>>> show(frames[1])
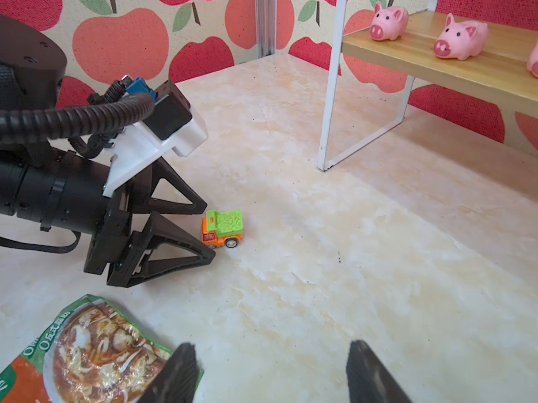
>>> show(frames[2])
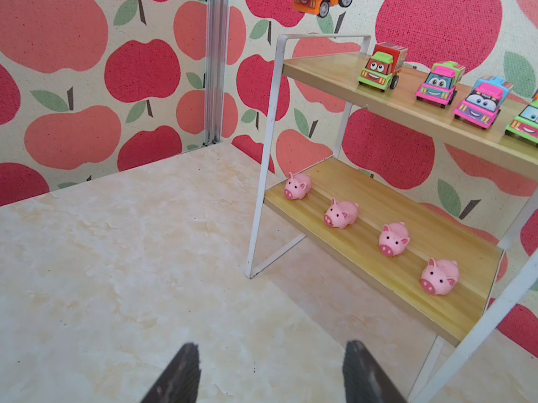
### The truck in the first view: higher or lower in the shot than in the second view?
Lower.

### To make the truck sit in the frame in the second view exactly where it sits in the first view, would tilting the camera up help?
Yes.

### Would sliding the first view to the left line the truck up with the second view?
No.

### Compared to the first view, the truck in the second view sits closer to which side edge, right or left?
Right.

